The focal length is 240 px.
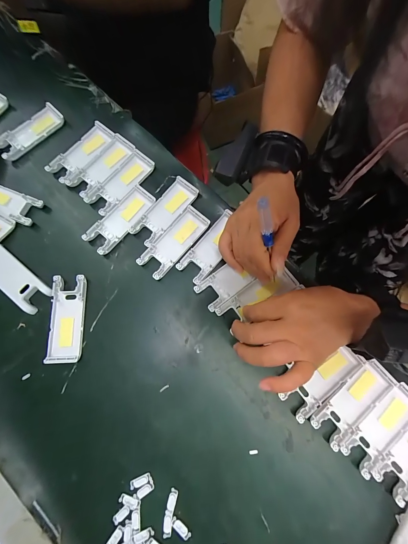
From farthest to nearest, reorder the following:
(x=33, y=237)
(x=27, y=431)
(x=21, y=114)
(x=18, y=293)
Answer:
(x=21, y=114)
(x=33, y=237)
(x=18, y=293)
(x=27, y=431)

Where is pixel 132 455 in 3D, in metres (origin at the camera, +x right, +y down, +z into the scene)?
(-0.080, 0.206, 0.271)

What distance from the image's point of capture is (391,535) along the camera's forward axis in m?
0.251

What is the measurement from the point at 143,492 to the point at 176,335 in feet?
0.550

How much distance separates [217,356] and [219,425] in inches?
3.00

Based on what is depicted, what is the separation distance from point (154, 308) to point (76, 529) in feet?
0.784

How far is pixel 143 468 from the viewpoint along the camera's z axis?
0.270 m

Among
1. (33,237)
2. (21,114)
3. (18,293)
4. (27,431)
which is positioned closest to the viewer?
(27,431)

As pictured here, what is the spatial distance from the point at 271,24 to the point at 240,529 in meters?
1.640

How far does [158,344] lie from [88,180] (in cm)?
25.3

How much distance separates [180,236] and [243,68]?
1.353 metres

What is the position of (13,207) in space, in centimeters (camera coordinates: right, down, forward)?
(-26.7, -9.0, 33.8)

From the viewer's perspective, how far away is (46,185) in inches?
13.85

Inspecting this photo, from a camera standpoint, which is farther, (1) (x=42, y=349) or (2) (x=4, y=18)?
(2) (x=4, y=18)

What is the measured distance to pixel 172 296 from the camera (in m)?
0.314

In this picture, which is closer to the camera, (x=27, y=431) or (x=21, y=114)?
(x=27, y=431)

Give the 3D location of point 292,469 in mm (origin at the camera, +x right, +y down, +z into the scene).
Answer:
(99, 222, 272)

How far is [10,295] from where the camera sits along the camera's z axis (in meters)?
0.303

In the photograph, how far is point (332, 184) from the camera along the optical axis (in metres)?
0.510

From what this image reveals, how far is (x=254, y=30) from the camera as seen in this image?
1.093 meters

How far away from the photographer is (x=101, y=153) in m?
0.354

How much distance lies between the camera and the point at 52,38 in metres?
0.397

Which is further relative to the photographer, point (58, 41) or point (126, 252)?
point (58, 41)
